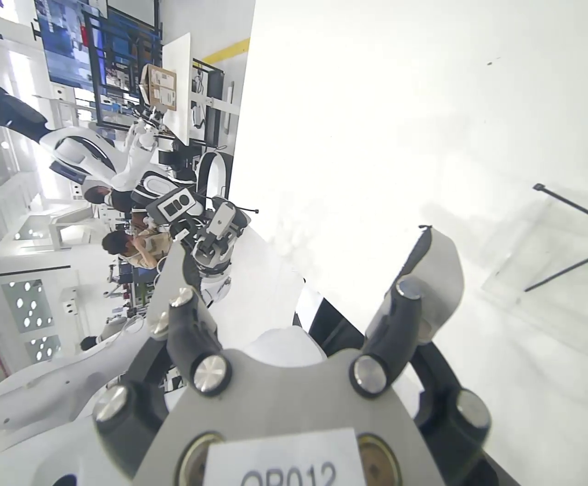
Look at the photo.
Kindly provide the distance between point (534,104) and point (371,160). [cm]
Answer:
15.6
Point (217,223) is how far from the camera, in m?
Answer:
0.271
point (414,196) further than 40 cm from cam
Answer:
No.
